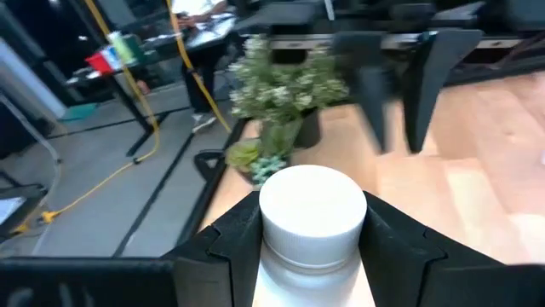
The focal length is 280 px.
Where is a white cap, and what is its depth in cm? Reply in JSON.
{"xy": [312, 203], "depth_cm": 9.8}
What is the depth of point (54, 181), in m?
2.778
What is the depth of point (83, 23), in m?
3.337
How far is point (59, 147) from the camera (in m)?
3.468
